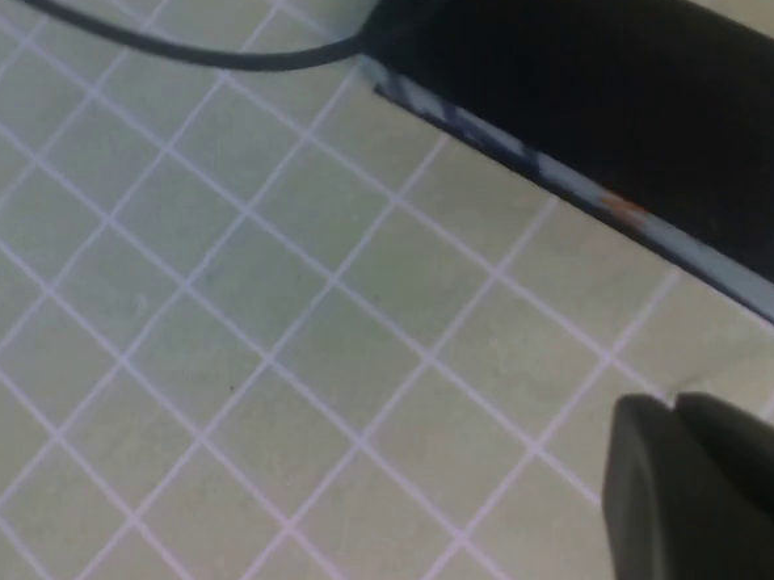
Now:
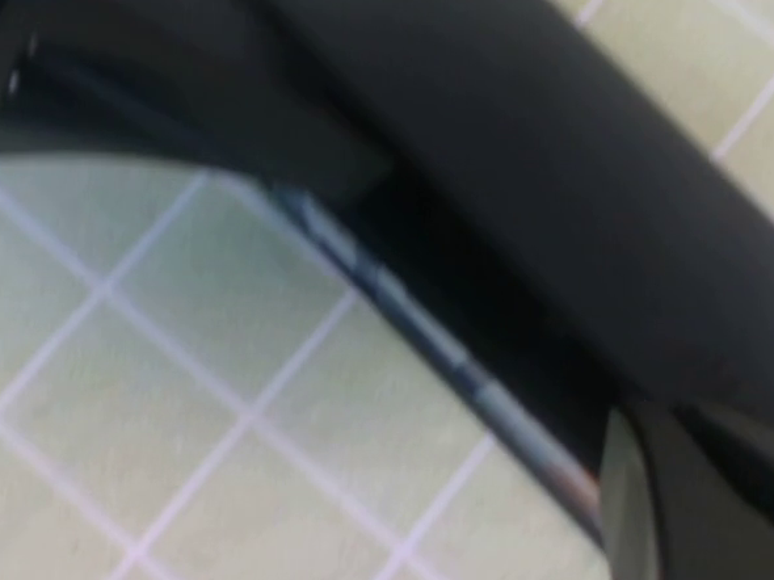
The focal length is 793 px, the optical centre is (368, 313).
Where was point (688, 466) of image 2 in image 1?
on the gripper
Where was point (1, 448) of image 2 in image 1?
[248, 229]
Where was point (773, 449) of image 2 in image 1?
on the gripper
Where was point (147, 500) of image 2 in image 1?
[331, 255]
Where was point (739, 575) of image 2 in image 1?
on the gripper
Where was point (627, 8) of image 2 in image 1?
out of view
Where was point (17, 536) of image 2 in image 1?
[258, 278]
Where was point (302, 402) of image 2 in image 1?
[424, 194]
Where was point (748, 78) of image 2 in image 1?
out of view
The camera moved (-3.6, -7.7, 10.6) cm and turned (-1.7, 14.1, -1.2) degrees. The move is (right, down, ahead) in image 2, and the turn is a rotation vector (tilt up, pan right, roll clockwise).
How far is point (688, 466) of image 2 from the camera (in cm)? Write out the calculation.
In image 1: it moves with the camera, so can't triangulate
Estimated depth ≈ 9.0 cm
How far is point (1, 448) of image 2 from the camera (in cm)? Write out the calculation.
In image 1: (248, 229)
Lens distortion: small
Corrected for the turn = (248, 229) rotated by (1.7, -14.1, 1.2) degrees = (38, 193)
Shift in y = 193 - 448 = -255 px
Pixels from centre = 193 - 313 = -120 px
Depth = (focal length × move down - pixels from centre × move ahead) / shift = (793 × (-7.7) - (-120) × 10.6) / (-255) = (-6106.1 - (-1272)) / (-255) = -4834.1 / (-255) = 19.0 cm
